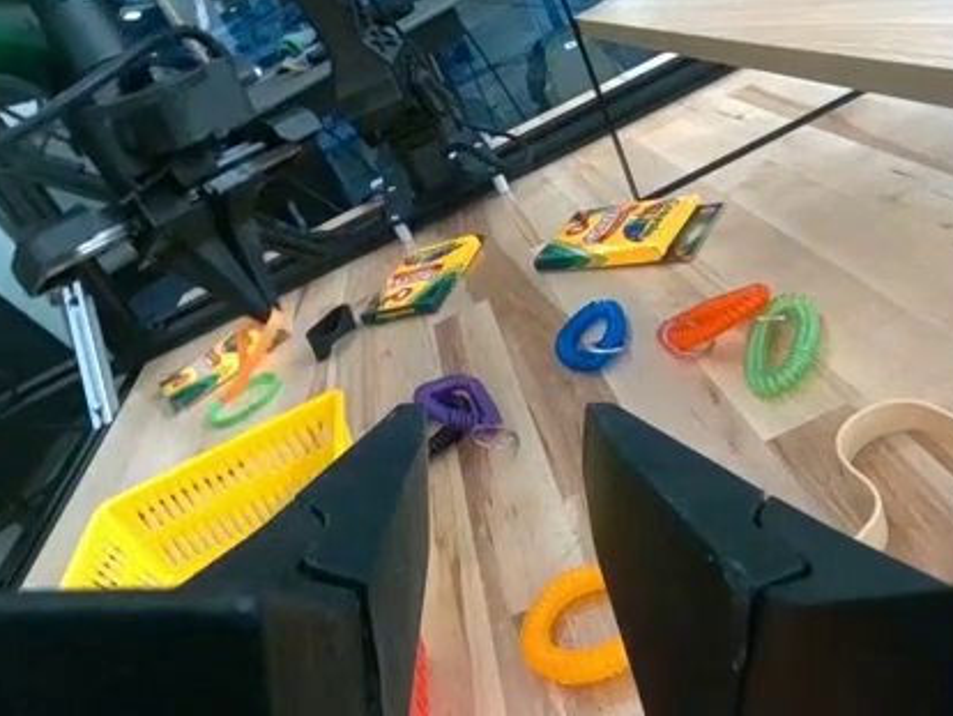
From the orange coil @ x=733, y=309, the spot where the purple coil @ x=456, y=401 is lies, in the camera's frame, 0.14 m to the left, 0.05 m down and 0.04 m forward.
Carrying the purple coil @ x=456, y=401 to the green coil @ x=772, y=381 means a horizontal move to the right in the frame.
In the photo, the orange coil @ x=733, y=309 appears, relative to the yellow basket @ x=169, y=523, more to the right.
